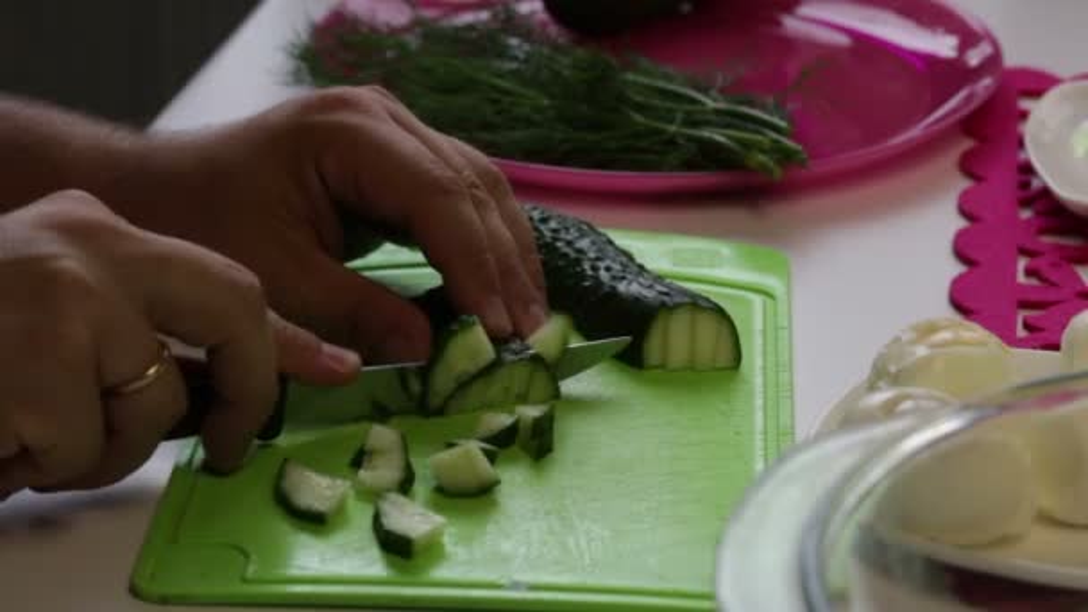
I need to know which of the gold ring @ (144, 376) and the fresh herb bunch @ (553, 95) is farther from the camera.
The fresh herb bunch is deeper.
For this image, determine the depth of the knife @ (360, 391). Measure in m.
0.875 m.
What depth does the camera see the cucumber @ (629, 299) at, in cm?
92.2 cm from the camera.
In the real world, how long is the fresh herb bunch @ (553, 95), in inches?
I'd guess 8.3 in.
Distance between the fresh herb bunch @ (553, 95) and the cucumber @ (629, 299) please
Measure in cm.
Somewhere around 18.5 cm.
